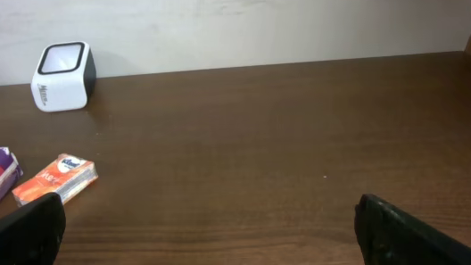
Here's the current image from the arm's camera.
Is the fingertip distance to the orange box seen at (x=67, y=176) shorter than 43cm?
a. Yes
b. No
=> a
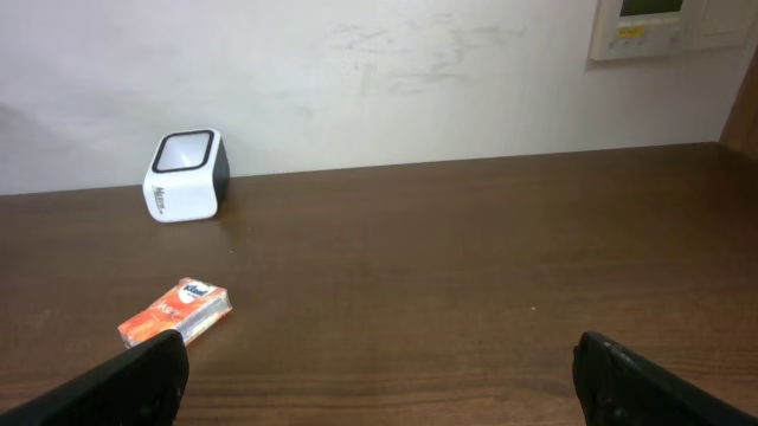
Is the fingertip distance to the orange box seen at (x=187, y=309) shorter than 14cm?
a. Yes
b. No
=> b
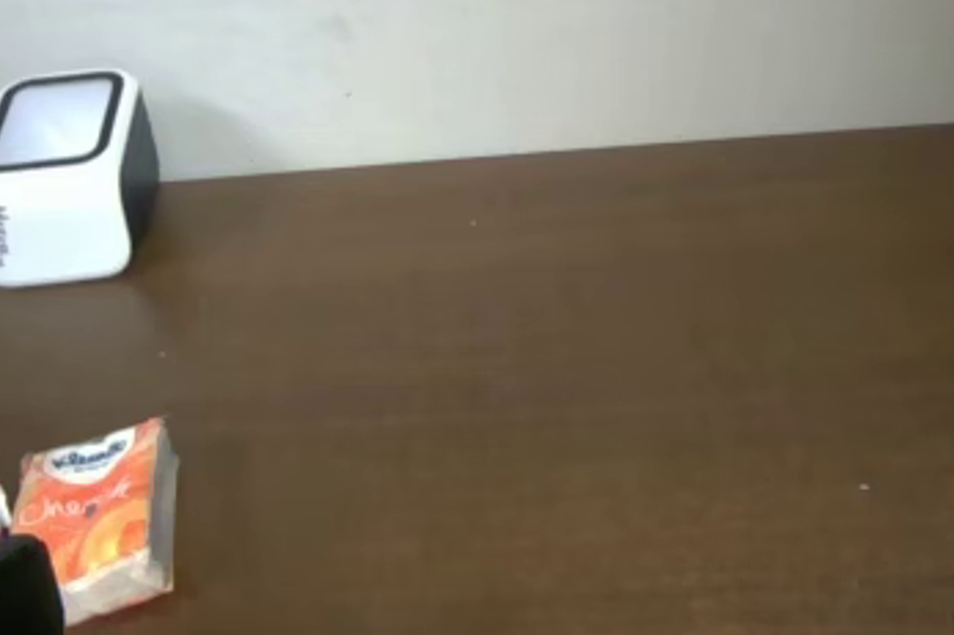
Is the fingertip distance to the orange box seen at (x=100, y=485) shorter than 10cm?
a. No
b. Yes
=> a
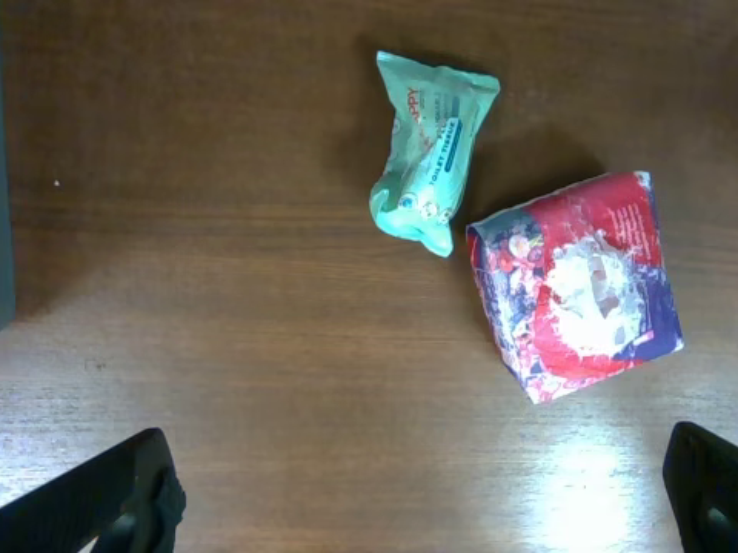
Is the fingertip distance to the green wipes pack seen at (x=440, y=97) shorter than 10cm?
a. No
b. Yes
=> a
